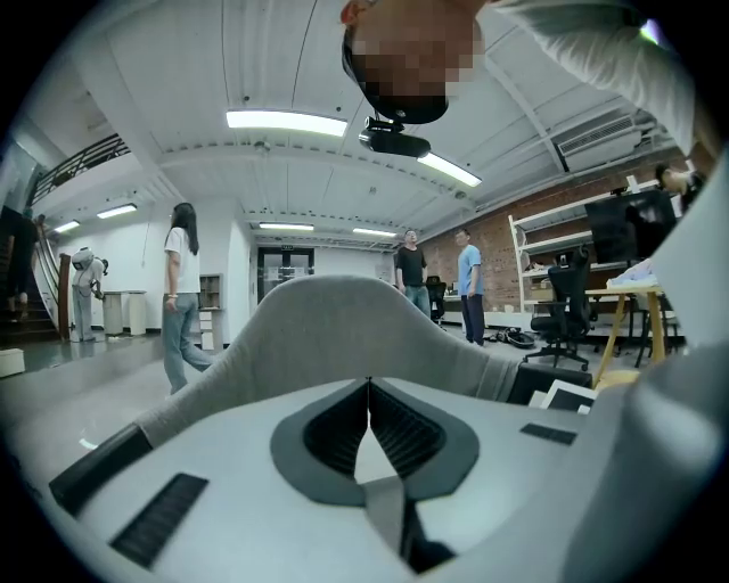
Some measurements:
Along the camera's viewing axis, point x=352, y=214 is 160.6 inches out.
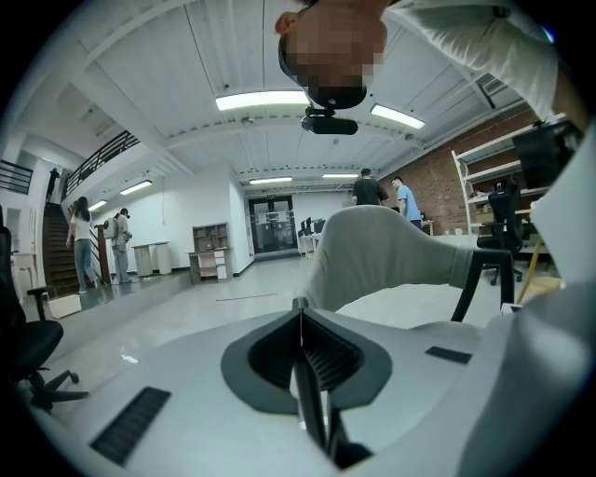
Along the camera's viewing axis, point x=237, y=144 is 101.1 inches out.
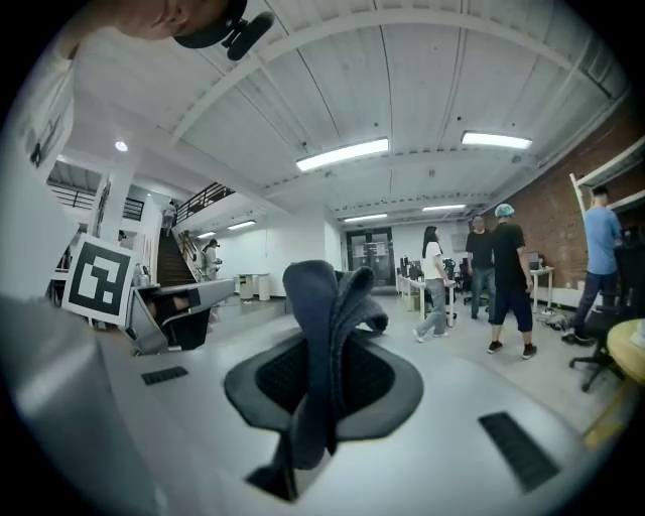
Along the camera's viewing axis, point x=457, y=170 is 92.2 inches out.
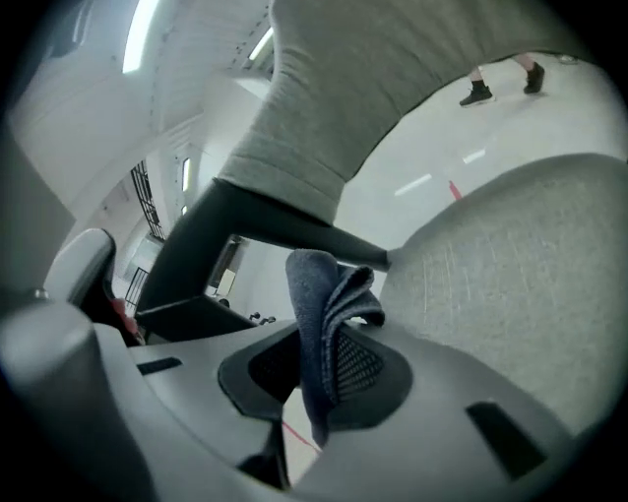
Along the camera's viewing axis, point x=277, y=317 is 46.8 inches out.
